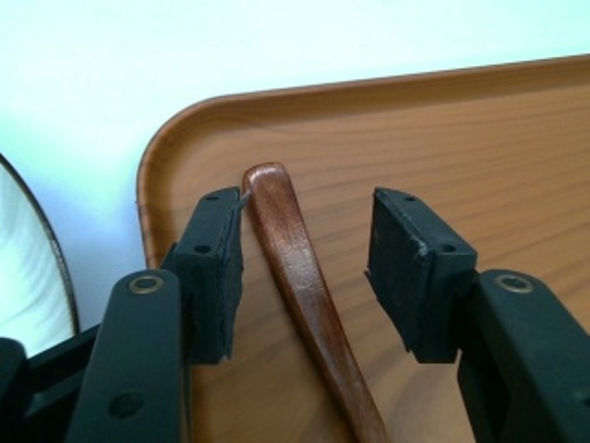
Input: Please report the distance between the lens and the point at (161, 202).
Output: 0.124 meters
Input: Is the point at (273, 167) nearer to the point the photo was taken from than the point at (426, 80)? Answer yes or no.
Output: yes
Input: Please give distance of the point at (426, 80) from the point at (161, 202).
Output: 0.110 meters
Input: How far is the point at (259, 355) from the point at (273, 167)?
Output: 0.060 meters
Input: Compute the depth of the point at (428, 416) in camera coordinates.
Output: 0.117 meters
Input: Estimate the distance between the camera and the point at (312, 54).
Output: 0.169 meters
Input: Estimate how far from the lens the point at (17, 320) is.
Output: 0.100 meters
